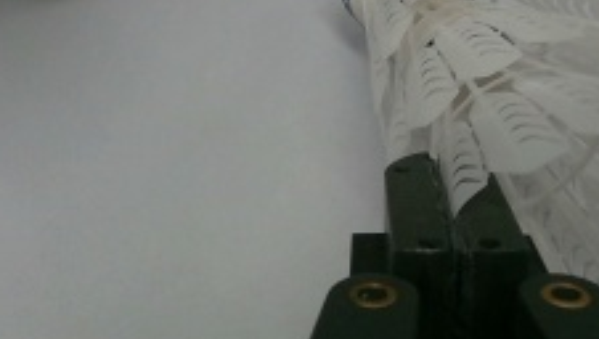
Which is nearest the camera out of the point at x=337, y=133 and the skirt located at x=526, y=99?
skirt located at x=526, y=99
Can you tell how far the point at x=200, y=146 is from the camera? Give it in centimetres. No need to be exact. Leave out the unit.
17
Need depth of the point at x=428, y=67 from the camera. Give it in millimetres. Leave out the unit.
107
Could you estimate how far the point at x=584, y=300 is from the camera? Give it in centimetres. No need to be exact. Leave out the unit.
6
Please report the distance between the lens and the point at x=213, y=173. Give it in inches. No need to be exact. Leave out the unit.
6
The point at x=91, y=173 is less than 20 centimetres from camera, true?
yes
